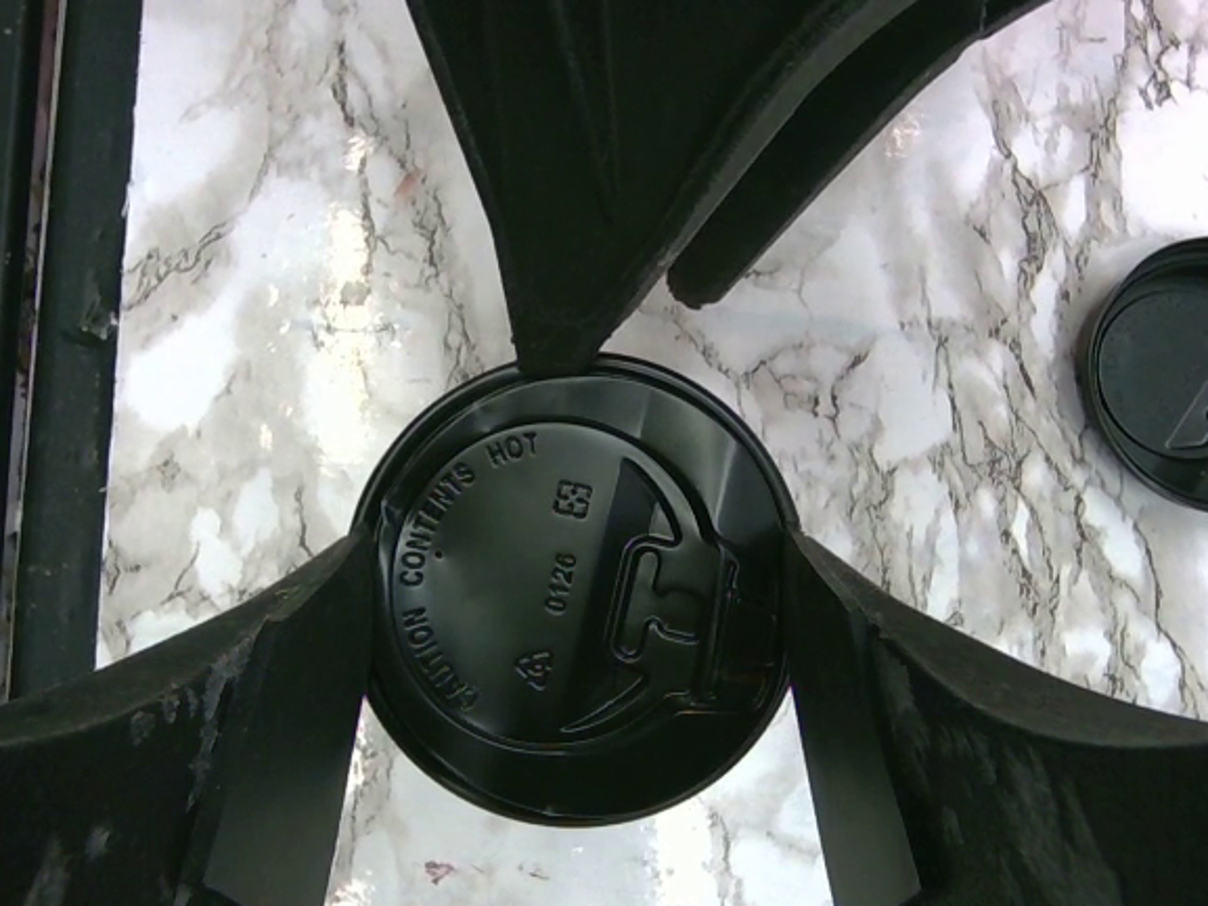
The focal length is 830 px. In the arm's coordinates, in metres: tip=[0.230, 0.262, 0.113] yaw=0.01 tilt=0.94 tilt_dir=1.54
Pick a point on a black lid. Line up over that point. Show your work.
Black lid: at (1177, 363)
Spot straight below the gripper: (579, 560)
Offset right in the picture ≈ 0.205 m
Offset up in the picture ≈ 0.056 m
Picture right, in the arm's axes = (cos(yaw), sin(yaw)) = (cos(0.01), sin(0.01)) = (1.000, 0.010)
Picture up, in the arm's axes = (-sin(yaw), cos(yaw)) = (-0.010, 1.000)
Move = offset right * picture right + offset up * picture up = 0.205 * (1.000, 0.010) + 0.056 * (-0.010, 1.000) = (0.204, 0.058) m
Goal = tip + move = (0.230, 0.262) + (0.204, 0.058) = (0.434, 0.320) m
Distance to move = sqrt(0.204^2 + 0.058^2) = 0.212 m
Lined up to begin with (within 0.02 m)? 0.212 >= 0.02, so no
